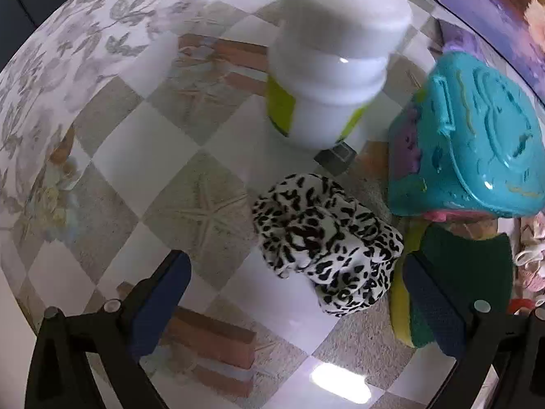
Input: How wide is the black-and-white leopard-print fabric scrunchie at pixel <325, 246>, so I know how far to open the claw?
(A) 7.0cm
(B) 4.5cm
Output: (B) 4.5cm
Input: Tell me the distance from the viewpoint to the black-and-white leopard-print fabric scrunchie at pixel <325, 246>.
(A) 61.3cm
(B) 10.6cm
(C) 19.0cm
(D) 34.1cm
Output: (B) 10.6cm
